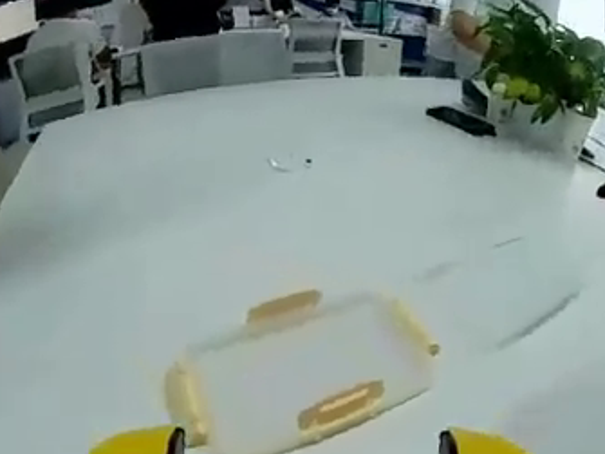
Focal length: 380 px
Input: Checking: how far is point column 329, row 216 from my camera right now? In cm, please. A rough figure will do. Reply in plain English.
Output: Measured from the camera, point column 329, row 216 is 45 centimetres away.
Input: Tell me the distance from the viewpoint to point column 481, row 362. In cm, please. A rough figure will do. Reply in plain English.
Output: The depth of point column 481, row 362 is 27 centimetres.
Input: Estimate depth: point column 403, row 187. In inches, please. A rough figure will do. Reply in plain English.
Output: From the lens, point column 403, row 187 is about 20 inches away.
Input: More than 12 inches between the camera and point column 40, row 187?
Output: yep
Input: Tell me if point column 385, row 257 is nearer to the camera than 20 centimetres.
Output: nope
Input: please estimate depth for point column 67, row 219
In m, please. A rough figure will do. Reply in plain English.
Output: The camera is separated from point column 67, row 219 by 0.44 metres.
